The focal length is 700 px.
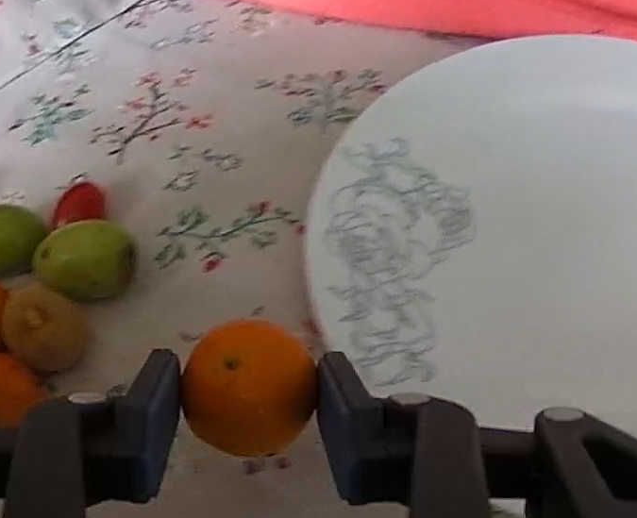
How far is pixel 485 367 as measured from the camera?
20.6cm

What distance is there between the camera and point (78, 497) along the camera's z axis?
0.070 meters

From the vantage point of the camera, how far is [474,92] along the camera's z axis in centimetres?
27.2

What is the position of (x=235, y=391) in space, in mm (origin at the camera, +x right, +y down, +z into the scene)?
(-16, 26, 135)

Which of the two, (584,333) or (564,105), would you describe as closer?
(584,333)

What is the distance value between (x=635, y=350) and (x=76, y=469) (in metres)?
0.180

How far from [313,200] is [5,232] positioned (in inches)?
4.51

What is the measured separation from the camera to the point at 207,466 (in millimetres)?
202

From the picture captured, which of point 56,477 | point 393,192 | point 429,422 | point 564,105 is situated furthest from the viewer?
point 564,105

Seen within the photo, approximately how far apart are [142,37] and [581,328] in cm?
26.3

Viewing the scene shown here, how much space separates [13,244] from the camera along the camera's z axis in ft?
0.798

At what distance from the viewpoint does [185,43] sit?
1.099 ft

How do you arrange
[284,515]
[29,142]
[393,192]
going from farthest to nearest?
[29,142] > [393,192] > [284,515]

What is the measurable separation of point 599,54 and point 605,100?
2.3 centimetres

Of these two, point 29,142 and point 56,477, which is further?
point 29,142

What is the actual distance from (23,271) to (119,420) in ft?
0.561

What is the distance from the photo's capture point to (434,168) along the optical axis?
254 millimetres

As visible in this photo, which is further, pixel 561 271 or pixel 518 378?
pixel 561 271

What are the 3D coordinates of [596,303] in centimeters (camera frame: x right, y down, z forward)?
(9.0, 1.5, 21.5)

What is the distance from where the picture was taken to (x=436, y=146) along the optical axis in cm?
26.0

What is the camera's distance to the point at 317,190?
244mm

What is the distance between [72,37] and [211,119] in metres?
0.126

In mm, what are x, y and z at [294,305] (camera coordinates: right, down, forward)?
(-8, 15, 231)
